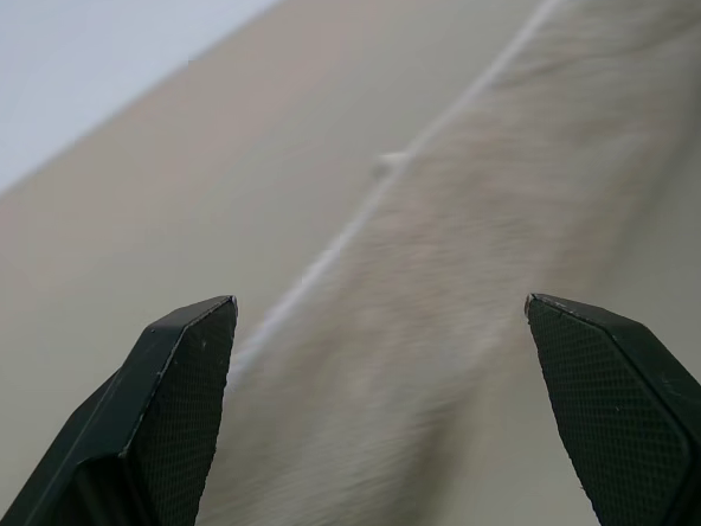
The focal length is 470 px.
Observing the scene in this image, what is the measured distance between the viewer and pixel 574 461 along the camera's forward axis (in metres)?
0.084

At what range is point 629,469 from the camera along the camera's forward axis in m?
0.068

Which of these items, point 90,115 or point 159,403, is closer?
point 159,403

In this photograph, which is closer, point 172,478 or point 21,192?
point 172,478

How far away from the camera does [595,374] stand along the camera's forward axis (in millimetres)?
78

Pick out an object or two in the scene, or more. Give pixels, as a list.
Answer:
- towel (470,282)

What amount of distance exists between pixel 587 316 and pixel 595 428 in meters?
0.019

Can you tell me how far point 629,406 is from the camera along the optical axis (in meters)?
0.068

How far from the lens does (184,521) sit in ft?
0.220

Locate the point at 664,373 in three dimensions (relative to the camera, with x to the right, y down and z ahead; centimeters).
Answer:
(4.5, 1.6, 6.7)

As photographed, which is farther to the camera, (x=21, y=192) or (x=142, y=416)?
(x=21, y=192)

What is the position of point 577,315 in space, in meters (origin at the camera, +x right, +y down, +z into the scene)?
(0.041, 0.010, 0.085)

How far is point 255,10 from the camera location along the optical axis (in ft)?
1.796

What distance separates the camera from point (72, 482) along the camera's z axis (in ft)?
0.176

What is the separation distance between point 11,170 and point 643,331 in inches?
20.05

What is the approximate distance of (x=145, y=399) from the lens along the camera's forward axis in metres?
0.061

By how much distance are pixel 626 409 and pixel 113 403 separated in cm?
7.3
